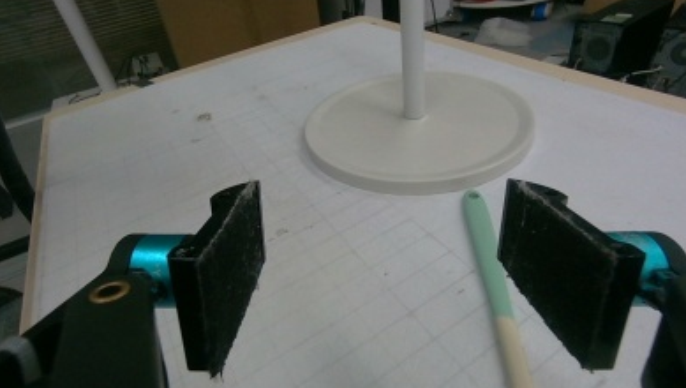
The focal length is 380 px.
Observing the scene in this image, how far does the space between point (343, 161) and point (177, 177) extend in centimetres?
15.7

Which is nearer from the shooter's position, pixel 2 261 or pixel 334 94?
pixel 334 94

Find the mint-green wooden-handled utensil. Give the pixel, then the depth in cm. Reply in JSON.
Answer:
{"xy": [496, 290], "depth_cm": 20.5}

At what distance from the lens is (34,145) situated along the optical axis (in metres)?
2.00

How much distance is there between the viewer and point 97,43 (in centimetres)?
214.8

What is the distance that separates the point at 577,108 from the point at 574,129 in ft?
0.14

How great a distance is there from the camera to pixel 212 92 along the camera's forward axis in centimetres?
50.6

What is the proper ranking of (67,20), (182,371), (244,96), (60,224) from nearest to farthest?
1. (182,371)
2. (60,224)
3. (244,96)
4. (67,20)

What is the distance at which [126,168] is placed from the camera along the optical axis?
1.231ft

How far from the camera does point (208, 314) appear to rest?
0.07 m

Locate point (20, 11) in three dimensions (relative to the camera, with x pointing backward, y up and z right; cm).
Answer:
(-204.9, 98.9, -174.7)

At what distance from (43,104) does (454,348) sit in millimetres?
2878

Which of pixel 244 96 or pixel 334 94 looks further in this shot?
pixel 244 96

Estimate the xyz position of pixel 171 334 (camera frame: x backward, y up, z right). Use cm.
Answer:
(-21.6, -8.0, -9.7)

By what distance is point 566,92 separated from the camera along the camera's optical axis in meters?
0.38

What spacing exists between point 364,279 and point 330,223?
2.25 inches

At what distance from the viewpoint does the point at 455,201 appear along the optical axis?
27.1 centimetres

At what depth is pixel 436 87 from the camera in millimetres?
395
